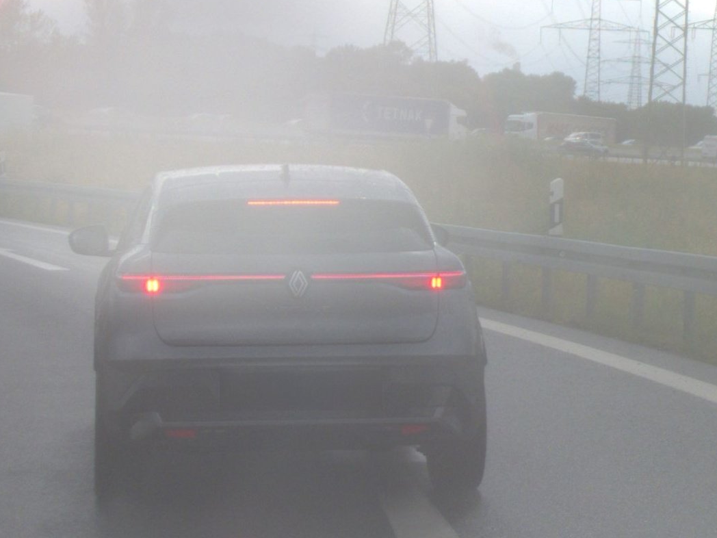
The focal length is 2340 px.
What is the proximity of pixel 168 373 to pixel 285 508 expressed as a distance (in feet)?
2.36

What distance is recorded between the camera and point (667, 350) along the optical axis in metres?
19.0

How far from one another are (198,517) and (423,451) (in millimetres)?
952

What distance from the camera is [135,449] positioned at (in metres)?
9.54

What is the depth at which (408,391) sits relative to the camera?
9646 mm

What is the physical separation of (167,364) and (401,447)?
3.31 ft

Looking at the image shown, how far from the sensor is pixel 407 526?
9.63 meters

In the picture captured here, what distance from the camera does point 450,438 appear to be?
31.6 ft

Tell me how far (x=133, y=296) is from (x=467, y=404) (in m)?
1.43

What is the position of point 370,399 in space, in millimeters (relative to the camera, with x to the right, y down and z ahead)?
(50, 528, 9547)

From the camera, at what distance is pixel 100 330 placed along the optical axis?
9.51 m

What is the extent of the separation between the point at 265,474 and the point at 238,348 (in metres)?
0.52

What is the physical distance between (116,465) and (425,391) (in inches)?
50.8

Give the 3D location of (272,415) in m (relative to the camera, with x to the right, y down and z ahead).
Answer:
(-0.35, 0.60, 9.61)

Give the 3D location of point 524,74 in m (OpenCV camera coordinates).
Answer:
(1.65, -1.91, 23.22)

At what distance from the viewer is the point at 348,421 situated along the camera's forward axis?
377 inches

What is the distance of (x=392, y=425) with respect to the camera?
9633mm

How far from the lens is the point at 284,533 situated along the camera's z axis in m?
9.52
